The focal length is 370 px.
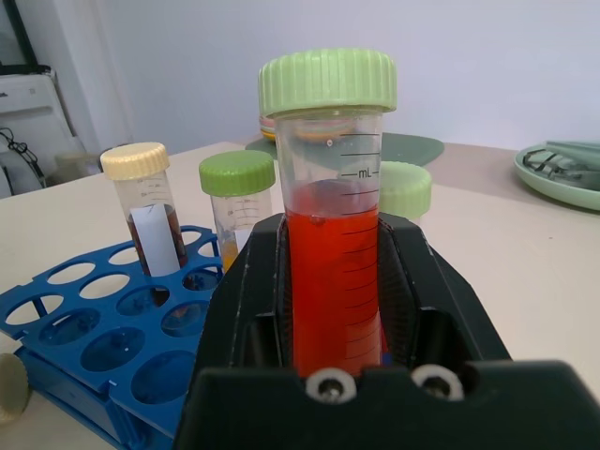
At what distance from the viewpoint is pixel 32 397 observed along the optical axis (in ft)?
0.659

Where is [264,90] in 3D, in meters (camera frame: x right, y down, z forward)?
(-0.007, -0.030, 0.082)

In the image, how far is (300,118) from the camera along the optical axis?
81mm

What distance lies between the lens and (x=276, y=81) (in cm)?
7.8

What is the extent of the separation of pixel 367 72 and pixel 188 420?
0.230 ft

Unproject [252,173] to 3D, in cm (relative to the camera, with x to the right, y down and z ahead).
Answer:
(-1.8, -2.2, 15.7)

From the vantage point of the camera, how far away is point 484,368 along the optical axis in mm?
55

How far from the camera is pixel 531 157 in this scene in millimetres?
442

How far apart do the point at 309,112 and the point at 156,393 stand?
135 mm

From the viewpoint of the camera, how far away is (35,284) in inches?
8.58

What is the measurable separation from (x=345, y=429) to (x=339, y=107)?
58 mm

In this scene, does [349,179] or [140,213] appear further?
[140,213]

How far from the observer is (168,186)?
0.212m

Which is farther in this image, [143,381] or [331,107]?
[143,381]

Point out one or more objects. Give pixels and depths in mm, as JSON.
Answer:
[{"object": "green cap", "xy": [328, 82], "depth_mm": 74}]

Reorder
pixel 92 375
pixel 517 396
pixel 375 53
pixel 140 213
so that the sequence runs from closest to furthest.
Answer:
pixel 517 396, pixel 375 53, pixel 92 375, pixel 140 213

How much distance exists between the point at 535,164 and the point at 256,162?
1.307ft

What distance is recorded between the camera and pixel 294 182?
3.47 inches
